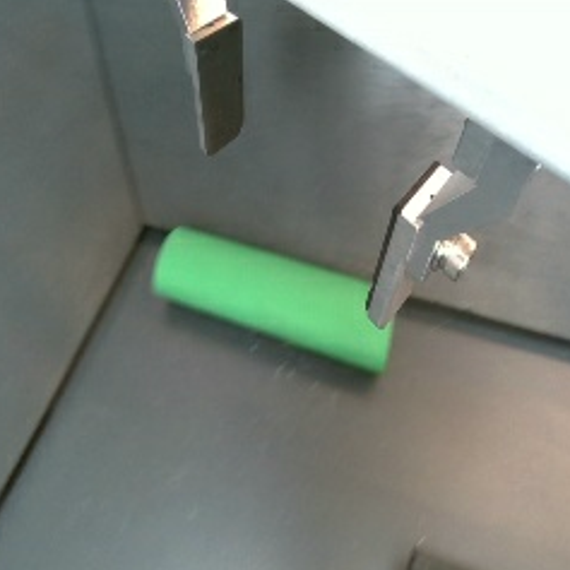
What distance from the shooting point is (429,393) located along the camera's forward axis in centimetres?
22.7

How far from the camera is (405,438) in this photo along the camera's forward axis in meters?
0.214

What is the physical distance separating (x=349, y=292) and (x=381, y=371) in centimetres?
3.9

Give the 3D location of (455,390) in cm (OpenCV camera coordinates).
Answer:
(10.2, 4.7, 22.8)

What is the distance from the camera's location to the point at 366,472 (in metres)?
0.206

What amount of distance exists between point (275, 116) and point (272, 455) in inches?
6.51

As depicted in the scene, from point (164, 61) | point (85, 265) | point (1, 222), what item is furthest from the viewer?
point (164, 61)

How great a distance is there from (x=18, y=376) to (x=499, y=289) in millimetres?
291

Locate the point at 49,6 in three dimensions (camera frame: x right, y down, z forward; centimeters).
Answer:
(-16.7, -14.9, 25.8)

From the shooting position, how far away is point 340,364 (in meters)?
0.237

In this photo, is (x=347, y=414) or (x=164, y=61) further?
(x=164, y=61)

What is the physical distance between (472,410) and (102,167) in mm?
274

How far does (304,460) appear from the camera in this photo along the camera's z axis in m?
0.209

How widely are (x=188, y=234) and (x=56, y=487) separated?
136 millimetres

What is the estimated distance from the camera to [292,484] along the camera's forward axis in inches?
8.01

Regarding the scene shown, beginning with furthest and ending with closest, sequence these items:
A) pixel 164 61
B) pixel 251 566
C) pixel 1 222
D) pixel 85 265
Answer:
pixel 164 61 → pixel 85 265 → pixel 1 222 → pixel 251 566

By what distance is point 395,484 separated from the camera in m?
0.203

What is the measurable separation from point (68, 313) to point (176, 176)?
0.103 m

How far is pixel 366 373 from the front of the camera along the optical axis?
0.767 feet

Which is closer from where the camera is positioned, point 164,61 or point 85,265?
point 85,265

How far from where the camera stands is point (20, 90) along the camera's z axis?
23.5 cm

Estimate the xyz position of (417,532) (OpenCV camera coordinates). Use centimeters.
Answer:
(6.7, 9.4, 19.2)

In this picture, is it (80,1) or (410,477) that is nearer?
(410,477)
